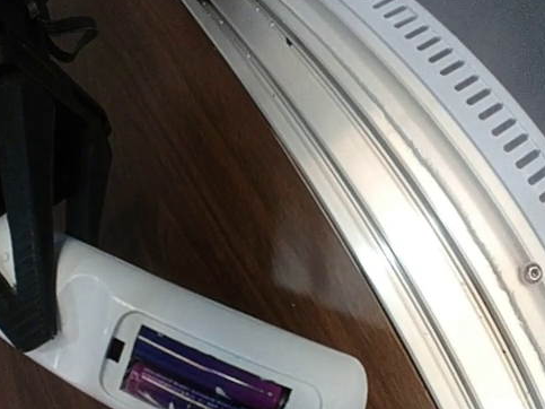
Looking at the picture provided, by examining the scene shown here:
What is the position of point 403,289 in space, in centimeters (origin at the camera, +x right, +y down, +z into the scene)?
(6.6, 4.2, 18.0)

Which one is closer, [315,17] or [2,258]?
[2,258]

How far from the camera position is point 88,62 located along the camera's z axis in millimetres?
304

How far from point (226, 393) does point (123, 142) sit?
218 millimetres

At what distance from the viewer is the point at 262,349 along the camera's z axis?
0.097 meters

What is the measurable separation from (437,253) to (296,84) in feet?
0.426

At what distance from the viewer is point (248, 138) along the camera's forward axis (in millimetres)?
229

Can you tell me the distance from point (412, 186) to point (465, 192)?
0.029 meters

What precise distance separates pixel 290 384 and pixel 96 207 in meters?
0.094

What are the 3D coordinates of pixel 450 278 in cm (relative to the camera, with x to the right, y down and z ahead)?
(8.9, 3.5, 17.3)

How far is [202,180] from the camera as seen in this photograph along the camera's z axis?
232 millimetres

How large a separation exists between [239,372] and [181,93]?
0.698 feet

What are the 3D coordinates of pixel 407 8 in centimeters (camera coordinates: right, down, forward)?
(8.9, -12.9, 21.8)

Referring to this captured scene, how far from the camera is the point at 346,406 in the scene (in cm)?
9.2

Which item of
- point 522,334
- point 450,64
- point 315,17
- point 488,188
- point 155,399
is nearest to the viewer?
point 155,399

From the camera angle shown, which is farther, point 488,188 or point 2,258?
point 488,188

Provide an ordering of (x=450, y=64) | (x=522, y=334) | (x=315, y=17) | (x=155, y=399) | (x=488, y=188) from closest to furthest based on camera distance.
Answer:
(x=155, y=399)
(x=522, y=334)
(x=488, y=188)
(x=450, y=64)
(x=315, y=17)

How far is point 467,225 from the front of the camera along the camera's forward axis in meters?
0.177

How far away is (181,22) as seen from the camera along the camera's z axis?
0.279 meters

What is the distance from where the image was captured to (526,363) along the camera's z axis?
0.149 m

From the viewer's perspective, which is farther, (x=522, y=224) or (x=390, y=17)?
(x=390, y=17)

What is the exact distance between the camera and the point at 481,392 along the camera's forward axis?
0.153 m

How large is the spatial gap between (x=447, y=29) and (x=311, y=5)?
9.3 cm
